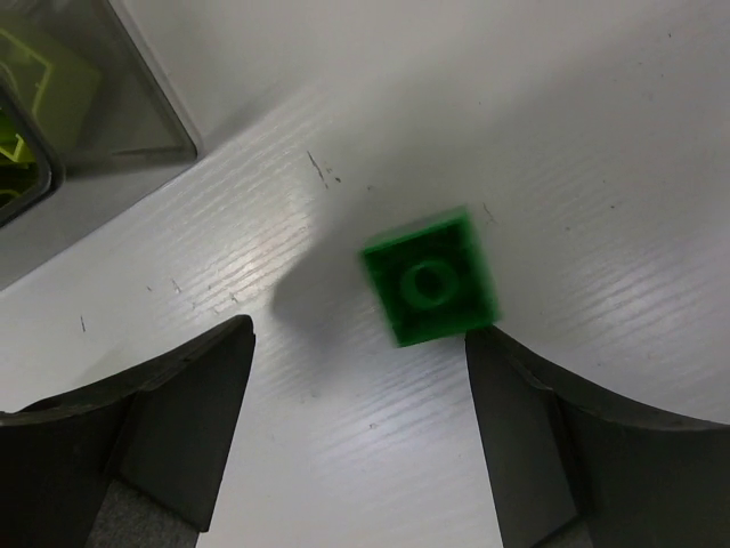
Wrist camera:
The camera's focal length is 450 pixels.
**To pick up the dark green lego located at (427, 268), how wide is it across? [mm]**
33 millimeters

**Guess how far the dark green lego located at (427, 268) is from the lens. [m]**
0.135 meters

